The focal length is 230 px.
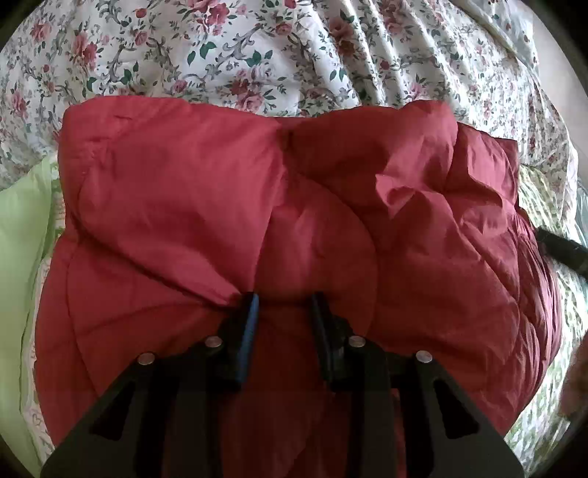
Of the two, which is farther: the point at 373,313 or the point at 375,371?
the point at 373,313

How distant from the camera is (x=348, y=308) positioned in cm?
10.7

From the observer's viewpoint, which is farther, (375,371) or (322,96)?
(322,96)

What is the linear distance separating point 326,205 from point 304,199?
0.041 ft

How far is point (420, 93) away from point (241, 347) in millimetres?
348

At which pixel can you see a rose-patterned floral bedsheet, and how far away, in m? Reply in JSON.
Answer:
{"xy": [257, 55], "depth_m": 0.166}

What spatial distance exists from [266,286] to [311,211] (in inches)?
1.84

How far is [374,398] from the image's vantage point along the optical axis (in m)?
0.048

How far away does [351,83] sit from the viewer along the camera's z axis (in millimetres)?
208

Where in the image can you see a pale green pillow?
(18, 239)

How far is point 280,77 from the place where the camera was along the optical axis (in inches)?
7.57

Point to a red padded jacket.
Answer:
(257, 220)

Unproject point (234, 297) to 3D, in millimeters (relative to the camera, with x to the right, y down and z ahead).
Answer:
(-24, 28, 108)

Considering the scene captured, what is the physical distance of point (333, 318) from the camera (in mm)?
90

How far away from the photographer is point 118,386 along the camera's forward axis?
4.7cm

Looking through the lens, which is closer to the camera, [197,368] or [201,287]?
[197,368]

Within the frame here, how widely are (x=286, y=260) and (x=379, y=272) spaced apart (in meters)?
0.049

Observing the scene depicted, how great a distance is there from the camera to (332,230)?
0.119 meters

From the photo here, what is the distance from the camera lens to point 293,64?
0.593ft

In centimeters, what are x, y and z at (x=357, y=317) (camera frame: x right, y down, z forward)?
(3.7, 3.9, 10.5)
